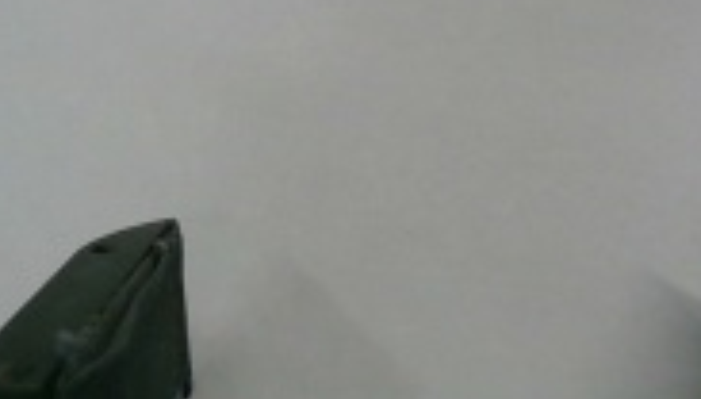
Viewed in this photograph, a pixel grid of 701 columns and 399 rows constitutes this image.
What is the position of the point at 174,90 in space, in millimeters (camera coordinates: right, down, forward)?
(-27, -17, 130)

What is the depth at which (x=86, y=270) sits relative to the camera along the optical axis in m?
0.08

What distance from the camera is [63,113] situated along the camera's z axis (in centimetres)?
12.8

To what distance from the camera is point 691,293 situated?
0.11m

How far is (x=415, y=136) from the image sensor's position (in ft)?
0.40

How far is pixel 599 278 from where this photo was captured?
4.33 inches

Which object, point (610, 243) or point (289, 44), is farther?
point (289, 44)

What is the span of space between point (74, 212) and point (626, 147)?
8.0cm

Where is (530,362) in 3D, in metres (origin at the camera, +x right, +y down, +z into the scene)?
(0.023, 0.021, 0.104)

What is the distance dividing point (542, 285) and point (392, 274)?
0.79 inches

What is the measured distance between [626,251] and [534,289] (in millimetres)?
14

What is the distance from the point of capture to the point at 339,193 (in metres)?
0.12

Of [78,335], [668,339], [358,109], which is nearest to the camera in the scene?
[78,335]

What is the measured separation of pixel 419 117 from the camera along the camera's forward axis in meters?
0.12

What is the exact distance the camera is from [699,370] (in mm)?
103

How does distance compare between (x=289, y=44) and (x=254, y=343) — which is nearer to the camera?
(x=254, y=343)

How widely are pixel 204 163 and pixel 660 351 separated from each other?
0.223 ft

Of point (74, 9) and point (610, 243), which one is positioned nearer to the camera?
point (610, 243)

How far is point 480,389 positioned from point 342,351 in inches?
0.72

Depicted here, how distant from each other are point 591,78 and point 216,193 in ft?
0.19

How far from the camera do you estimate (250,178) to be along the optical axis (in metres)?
0.12

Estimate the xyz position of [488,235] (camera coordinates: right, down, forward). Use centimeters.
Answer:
(1.9, 0.5, 11.4)

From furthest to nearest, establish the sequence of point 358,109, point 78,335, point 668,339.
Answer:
point 358,109 > point 668,339 > point 78,335
